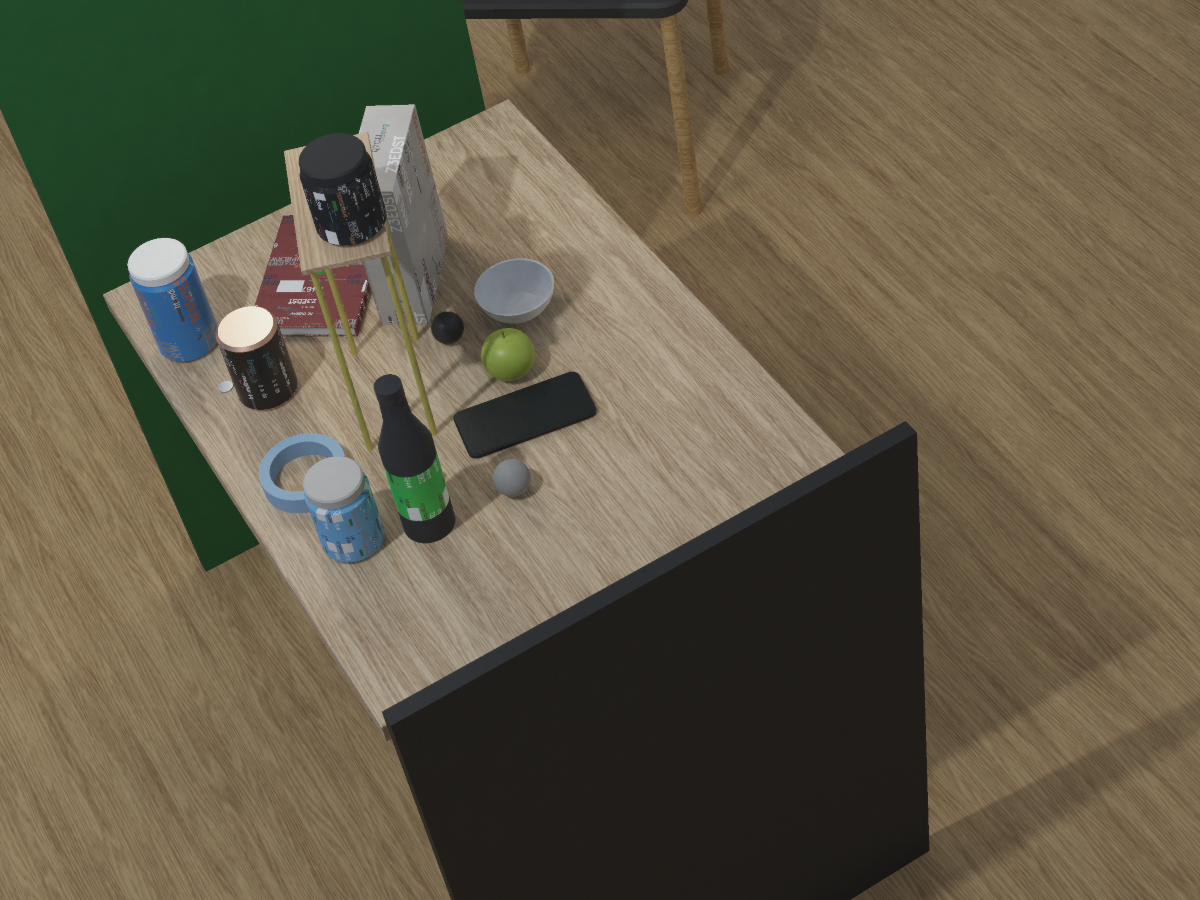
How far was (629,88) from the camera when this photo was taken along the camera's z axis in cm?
397.2

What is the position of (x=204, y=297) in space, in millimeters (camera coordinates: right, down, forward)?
(-481, -185, 2596)

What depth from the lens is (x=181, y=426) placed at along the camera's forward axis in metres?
3.118

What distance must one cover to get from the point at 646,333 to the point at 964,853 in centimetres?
84.9

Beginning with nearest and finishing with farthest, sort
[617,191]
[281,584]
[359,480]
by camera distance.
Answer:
[359,480]
[281,584]
[617,191]

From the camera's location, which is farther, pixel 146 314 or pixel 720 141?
pixel 720 141

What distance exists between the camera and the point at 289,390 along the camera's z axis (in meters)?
2.555

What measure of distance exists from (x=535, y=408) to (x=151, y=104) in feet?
2.251

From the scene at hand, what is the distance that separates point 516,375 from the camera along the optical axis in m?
2.511

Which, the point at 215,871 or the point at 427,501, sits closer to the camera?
the point at 427,501

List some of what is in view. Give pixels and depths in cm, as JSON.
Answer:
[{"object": "box", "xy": [405, 211], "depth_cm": 251.2}, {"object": "phone", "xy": [524, 414], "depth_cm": 248.9}]

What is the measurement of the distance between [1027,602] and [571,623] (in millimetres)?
1177

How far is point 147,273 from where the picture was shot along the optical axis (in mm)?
2531

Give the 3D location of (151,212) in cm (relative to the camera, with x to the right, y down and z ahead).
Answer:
(-59.9, -31.7, 285.1)

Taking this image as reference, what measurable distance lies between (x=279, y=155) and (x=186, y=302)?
411 millimetres

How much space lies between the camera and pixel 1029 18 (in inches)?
155.61

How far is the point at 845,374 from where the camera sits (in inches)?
135.10

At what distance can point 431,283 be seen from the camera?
8.638 feet
